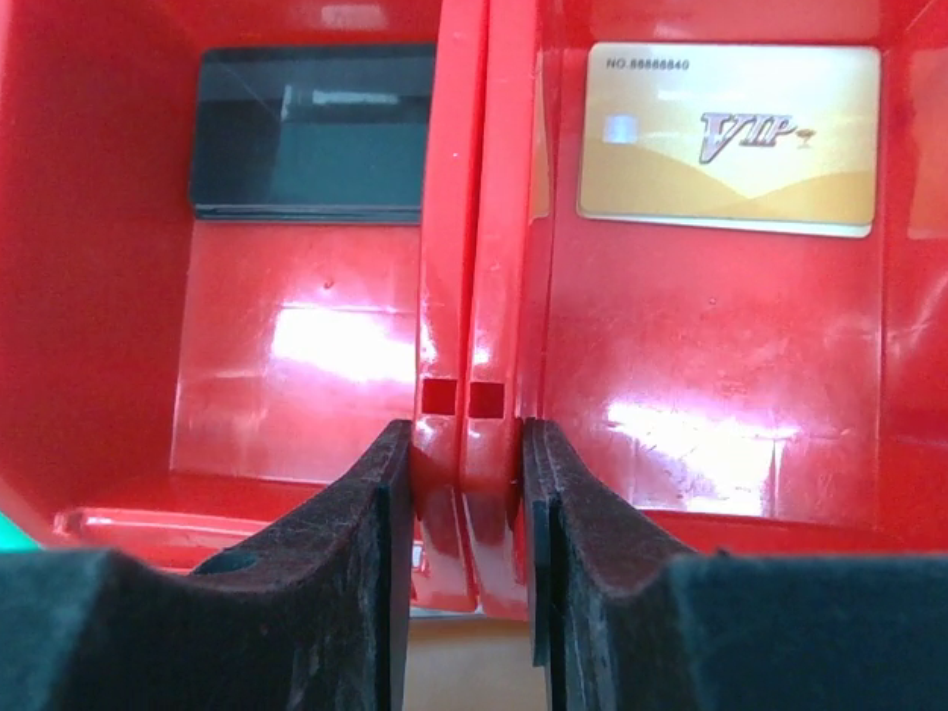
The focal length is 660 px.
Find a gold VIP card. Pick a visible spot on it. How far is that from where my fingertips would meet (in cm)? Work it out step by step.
Where the fingertips would meet: at (473, 432), depth ≈ 14.9 cm
Gold VIP card: at (728, 128), depth ≈ 20.1 cm
Forward = object depth − fingertip depth = 20.1 − 14.9 = 5.2 cm
Right of the fingertips ≈ 7.6 cm
Down from the fingertips ≈ -8.7 cm
Straight-line distance = √(forward² + right² + down²) = √(5.2² + 7.6² + (-8.7)²) = 12.7 cm
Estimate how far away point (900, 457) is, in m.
0.188
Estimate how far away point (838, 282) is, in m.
0.199
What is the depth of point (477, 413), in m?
0.130
